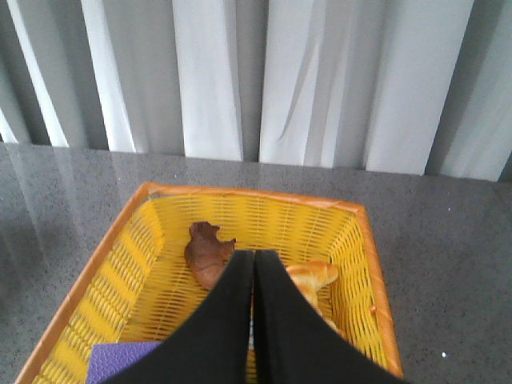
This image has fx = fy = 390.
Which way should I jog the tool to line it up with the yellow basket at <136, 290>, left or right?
left
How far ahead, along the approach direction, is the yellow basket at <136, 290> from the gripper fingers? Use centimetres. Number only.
26.6
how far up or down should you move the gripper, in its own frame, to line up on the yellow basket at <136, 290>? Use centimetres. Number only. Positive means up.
-19.2
